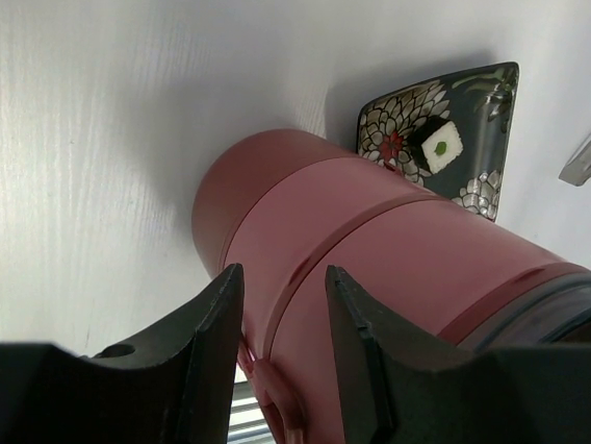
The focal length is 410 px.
how far the point at (252, 243) from the point at (511, 76)
(in centimetres)
32.2 centimetres.
The point at (252, 243) farther than the point at (481, 317) by? (in centimetres)
8.7 centimetres.
Camera-to-point at (335, 402) range? (in centimetres)
15.1 centimetres.
What depth would a depth sensor at the camera report for the point at (511, 76)? (in centimetres)
38.6 centimetres.
Quick check: how far is the point at (502, 179) from the point at (300, 37)? (in centimetres)
28.6 centimetres.
So how far away from us is the point at (184, 206) in this picture? (in centimetres)
31.7 centimetres.
What's the camera's distance to the point at (502, 179)? (in centimetres)
45.0 centimetres.
